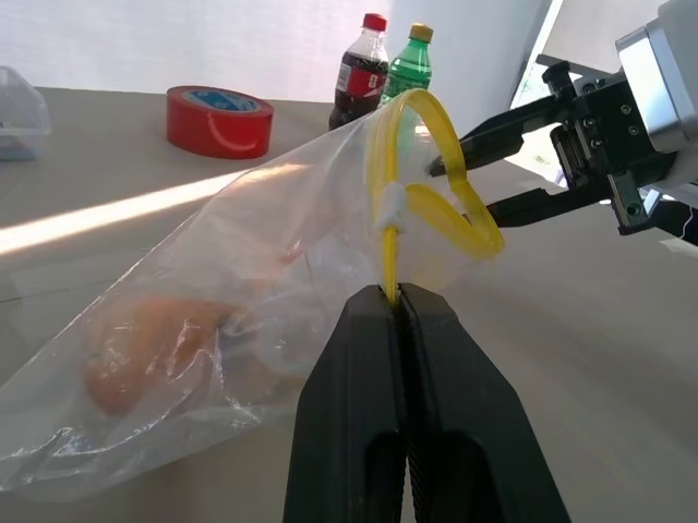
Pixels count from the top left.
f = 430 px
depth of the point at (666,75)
16.1 centimetres
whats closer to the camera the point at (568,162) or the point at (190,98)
The point at (568,162)
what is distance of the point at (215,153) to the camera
45.7 centimetres
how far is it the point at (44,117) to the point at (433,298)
41.9 centimetres
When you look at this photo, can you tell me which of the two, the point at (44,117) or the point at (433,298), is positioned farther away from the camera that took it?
The point at (44,117)
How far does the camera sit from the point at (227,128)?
44.3 centimetres
